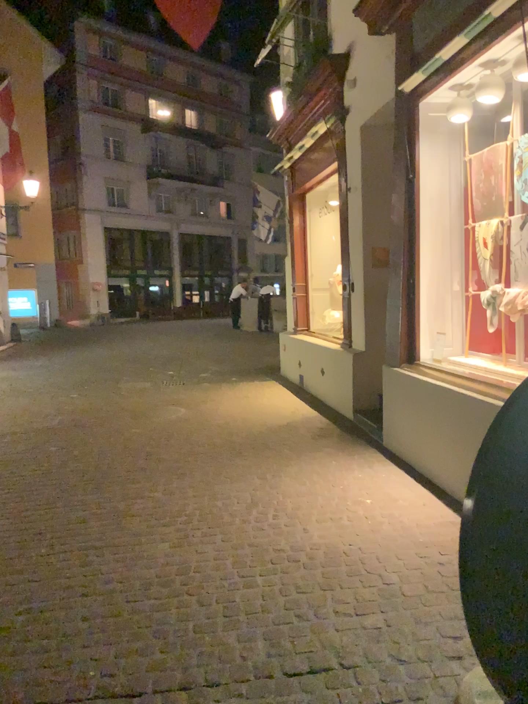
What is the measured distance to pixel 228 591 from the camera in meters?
2.83

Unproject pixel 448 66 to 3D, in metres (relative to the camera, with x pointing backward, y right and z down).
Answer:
(-3.87, 1.22, -1.83)

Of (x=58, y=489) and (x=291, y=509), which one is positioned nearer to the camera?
(x=291, y=509)

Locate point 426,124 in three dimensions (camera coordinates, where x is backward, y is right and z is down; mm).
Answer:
(-4555, 1268, -1711)

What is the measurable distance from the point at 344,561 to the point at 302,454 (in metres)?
1.93

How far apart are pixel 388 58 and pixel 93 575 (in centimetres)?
448

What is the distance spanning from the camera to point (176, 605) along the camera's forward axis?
2.75 m

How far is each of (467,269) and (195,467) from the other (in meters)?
2.62

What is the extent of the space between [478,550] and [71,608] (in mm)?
2158

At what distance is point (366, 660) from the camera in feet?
7.48

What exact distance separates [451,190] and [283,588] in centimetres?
317

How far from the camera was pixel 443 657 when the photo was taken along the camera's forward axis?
2.23 metres

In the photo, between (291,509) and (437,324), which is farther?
(437,324)

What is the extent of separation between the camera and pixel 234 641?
245 cm

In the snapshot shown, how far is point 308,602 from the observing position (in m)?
2.68

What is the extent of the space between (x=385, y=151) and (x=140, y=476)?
3.35 metres

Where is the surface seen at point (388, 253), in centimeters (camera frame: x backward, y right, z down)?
(-496, 106, -77)

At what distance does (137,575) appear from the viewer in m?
3.07

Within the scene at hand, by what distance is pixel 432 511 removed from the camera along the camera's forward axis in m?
3.57

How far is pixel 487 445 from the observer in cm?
136
